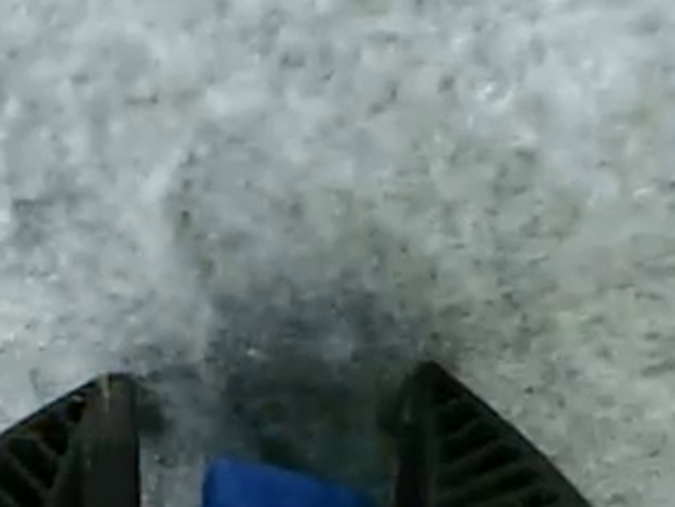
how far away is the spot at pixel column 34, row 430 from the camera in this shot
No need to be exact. 0.12 meters
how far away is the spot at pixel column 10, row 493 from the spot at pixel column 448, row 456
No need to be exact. 0.05 meters
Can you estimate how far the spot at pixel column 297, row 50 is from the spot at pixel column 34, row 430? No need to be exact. 0.05 meters
